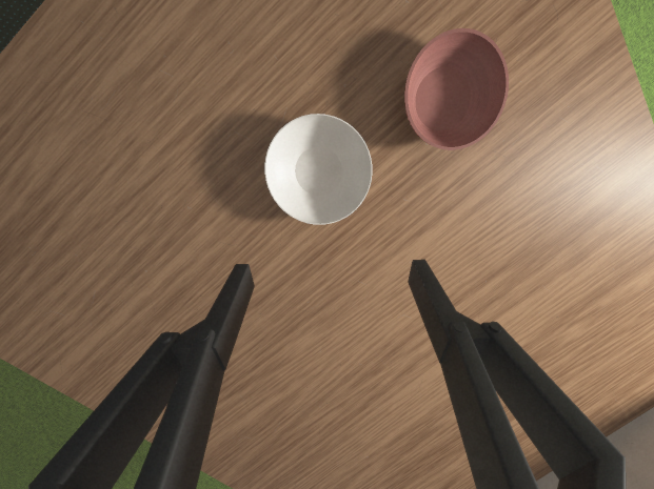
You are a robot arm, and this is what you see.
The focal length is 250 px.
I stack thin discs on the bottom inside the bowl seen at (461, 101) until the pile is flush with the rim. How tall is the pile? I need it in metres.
0.030
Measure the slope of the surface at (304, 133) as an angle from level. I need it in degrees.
37
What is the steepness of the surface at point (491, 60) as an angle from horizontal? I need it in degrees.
64
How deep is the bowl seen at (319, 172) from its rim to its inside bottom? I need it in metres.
0.030
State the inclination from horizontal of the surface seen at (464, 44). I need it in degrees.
58
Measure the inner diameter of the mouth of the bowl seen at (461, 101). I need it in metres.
0.108
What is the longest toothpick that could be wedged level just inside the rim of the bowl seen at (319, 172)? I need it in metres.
0.116
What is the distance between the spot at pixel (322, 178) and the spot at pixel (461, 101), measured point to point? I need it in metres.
0.188
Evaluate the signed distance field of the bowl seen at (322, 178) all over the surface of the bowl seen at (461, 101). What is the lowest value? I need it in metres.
0.052
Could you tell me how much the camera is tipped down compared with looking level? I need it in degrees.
71
